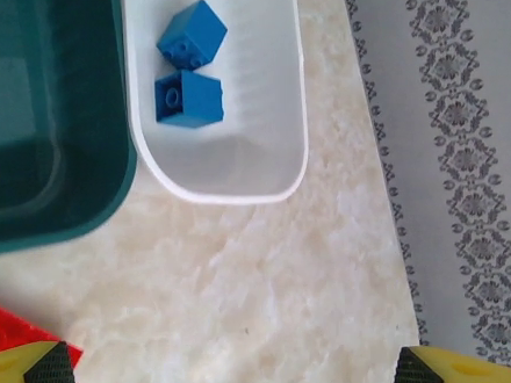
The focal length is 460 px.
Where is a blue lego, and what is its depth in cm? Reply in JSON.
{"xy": [193, 38], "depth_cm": 32.5}
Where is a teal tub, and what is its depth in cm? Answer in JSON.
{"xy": [20, 161], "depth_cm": 26.7}
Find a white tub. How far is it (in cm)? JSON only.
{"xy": [246, 158], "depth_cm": 39.1}
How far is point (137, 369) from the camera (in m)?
0.31
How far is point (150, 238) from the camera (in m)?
0.33
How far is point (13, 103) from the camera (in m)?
0.27
